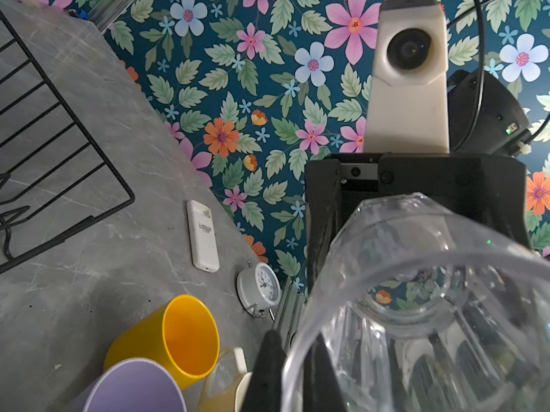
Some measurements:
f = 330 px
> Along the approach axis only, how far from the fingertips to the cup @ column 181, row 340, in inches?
Close to 7.8 in.
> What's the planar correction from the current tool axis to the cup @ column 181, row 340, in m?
Move 0.130 m to the left and 0.261 m down.
